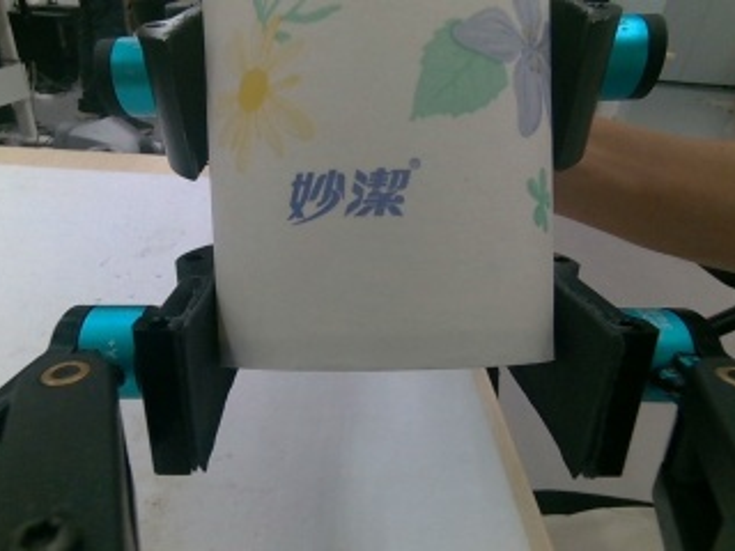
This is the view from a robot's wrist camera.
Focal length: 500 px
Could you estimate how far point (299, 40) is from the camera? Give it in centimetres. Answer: 6.1 cm
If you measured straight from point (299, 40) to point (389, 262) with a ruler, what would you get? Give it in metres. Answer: 0.030 m
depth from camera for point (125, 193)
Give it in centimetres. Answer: 44.2 cm
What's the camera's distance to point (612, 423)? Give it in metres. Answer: 0.071 m
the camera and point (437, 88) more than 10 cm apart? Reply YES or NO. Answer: NO
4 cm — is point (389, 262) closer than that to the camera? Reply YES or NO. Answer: NO
